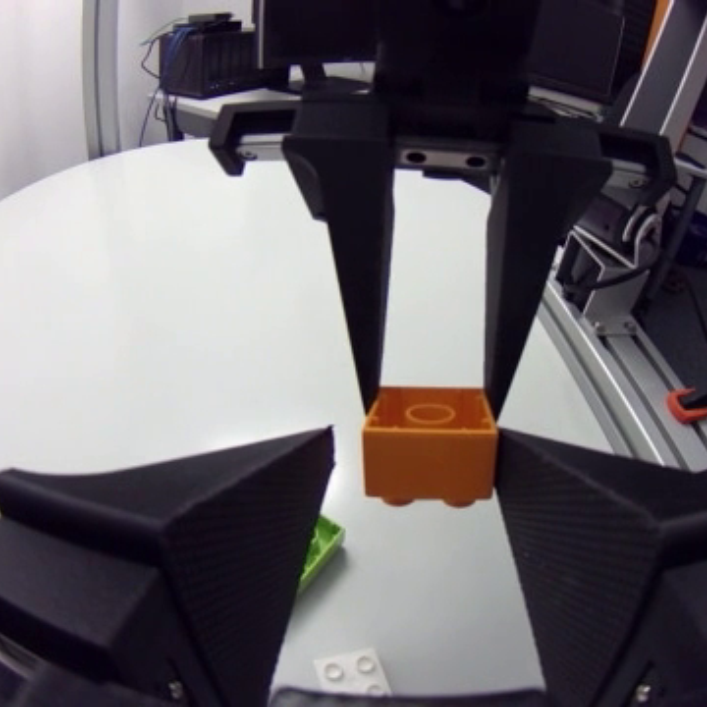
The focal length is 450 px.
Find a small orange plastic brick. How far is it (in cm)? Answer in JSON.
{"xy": [431, 431], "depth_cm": 10.2}
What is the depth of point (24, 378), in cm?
27.5
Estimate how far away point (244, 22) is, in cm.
153.6
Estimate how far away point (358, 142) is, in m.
0.117
